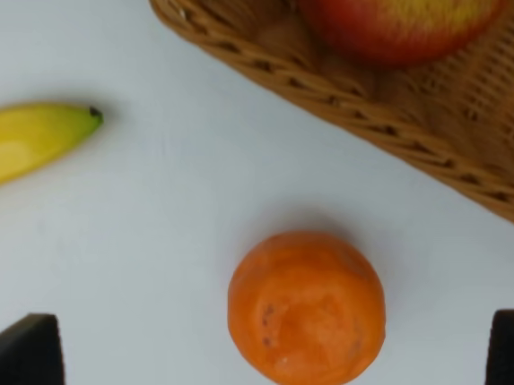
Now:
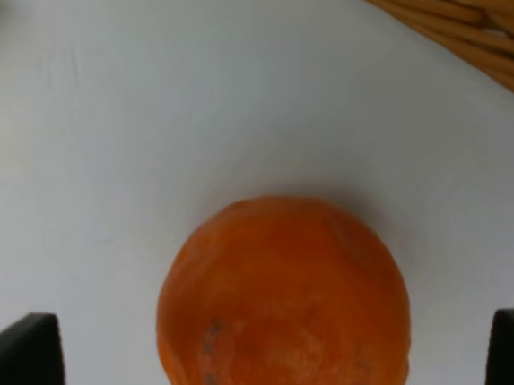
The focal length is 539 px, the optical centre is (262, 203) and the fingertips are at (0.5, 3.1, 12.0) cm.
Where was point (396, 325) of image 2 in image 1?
[376, 305]
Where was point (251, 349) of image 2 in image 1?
[291, 323]
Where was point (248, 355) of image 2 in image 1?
[289, 326]
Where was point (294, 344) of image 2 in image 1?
[317, 319]
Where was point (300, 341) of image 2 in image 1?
[320, 317]
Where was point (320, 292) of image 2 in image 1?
[332, 288]
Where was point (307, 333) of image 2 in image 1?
[324, 312]
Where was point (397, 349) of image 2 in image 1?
[378, 321]
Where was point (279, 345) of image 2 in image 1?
[308, 320]
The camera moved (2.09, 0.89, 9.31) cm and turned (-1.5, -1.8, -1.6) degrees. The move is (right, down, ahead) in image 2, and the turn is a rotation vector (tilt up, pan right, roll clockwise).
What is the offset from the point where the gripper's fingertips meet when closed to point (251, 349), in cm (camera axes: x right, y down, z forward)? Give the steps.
Same point in image 1: (291, 323)
Lens distortion: small
Without the rotation = (291, 323) rotated by (1.5, 1.8, 1.6) degrees = (305, 310)
Shift in x = 305 - 251 = 54 px
Pixels from centre = 305 - 262 = 43 px
Depth = (focal length × move right - pixels from centre × move ahead) / shift = (539 × 2.09 - 43 × 9.31) / 54 = (1126.51 - 400.33) / 54 = 726.18 / 54 = 13.4 cm
Right of the camera = (x - centre x) × depth / focal length = (251 - 262) × 13.4 / 539 = -0.3 cm
Down from the camera = (y - centre y) × depth / focal length = (349 - 203) × 13.4 / 539 = 3.6 cm
Offset = (right, down, depth) - fingertips = (-0.3, 3.6, 13.4) - (0.5, 3.1, 12.0) = (-0.8, 0.5, 1.4) cm
If I closed now, would that point be between the fingertips? maybe
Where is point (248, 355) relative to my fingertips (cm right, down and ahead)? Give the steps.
Same point in image 1: (289, 326)
Lens distortion: small
Without the rotation = (289, 326) rotated by (1.5, 1.8, 1.6) degrees = (303, 312)
Shift in x = 303 - 248 = 55 px
Pixels from centre = 303 - 262 = 41 px
Depth = (focal length × move right - pixels from centre × move ahead) / shift = (539 × 2.09 - 41 × 9.31) / 55 = (1126.51 - 381.71) / 55 = 744.8 / 55 = 13.5 cm
Right of the camera = (x - centre x) × depth / focal length = (248 - 262) × 13.5 / 539 = -0.4 cm
Down from the camera = (y - centre y) × depth / focal length = (355 - 203) × 13.5 / 539 = 3.8 cm
Offset = (right, down, depth) - fingertips = (-0.4, 3.8, 13.5) - (0.5, 3.1, 12.0) = (-0.9, 0.7, 1.5) cm
If I closed now, would that point be between the fingertips? maybe
